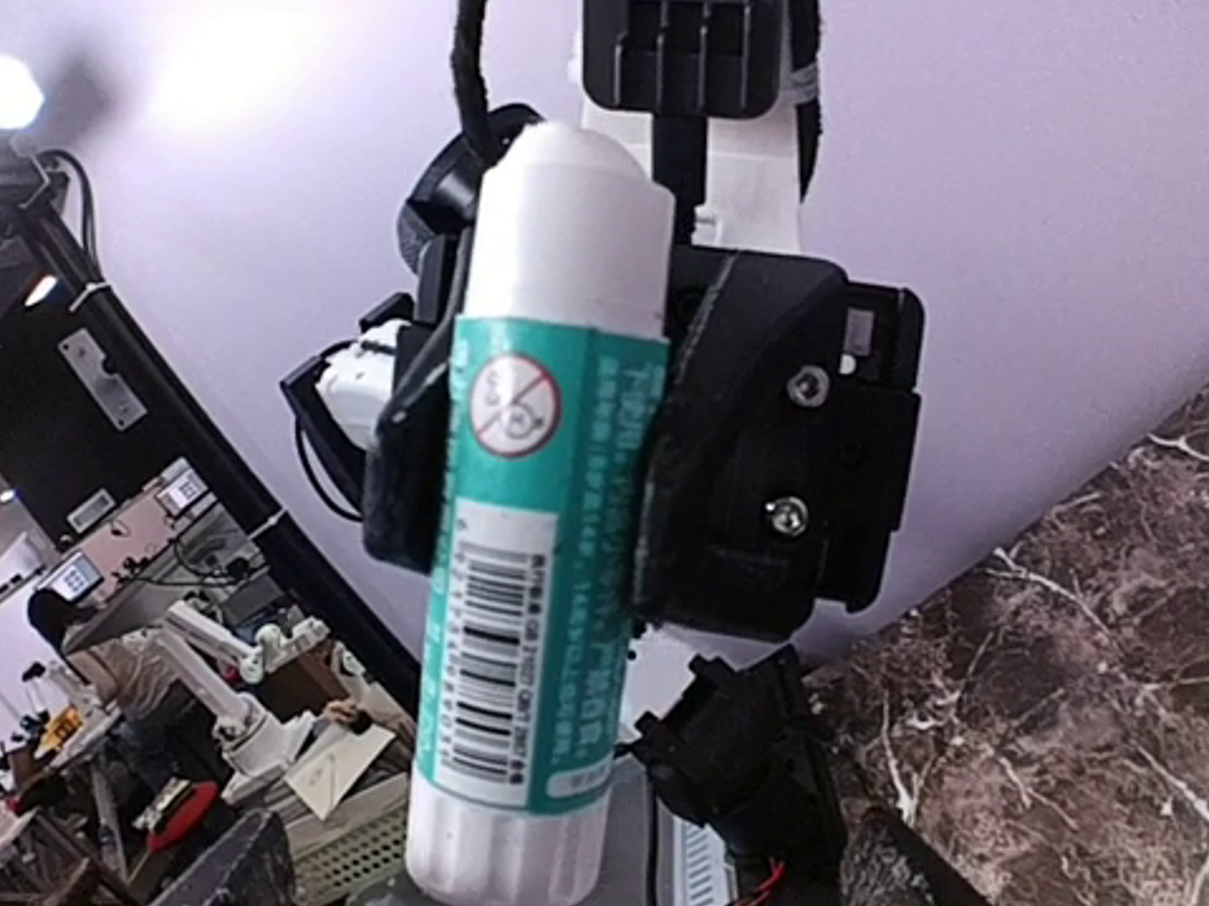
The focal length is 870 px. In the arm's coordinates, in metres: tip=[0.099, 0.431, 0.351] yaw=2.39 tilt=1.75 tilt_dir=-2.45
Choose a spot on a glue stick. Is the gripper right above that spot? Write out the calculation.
Glue stick: pixel (531, 543)
Spot straight below the gripper: (567, 857)
Offset right in the image ~ 0.021 m, ignoring height (the point only appears left of the landing spot because of the viewpoint)
Offset up in the image ~ 0.000 m
Image right, in the arm's axes = (cos(yaw), sin(yaw)) = (cos(2.39), sin(2.39)) = (-0.731, 0.683)
Image up, in the arm's axes = (-sin(yaw), cos(yaw)) = (-0.683, -0.731)
Move = offset right * image right + offset up * image up = 0.021 * (-0.731, 0.683) + 0.000 * (-0.683, -0.731) = (-0.015, 0.014) m
Goal = tip + move = (0.099, 0.431) + (-0.015, 0.014) = (0.084, 0.445) m
Length of the move = sqrt((-0.015)**2 + 0.014**2) = 0.021 m
Lined up (within 0.02 m)? 0.021 >= 0.02, so no
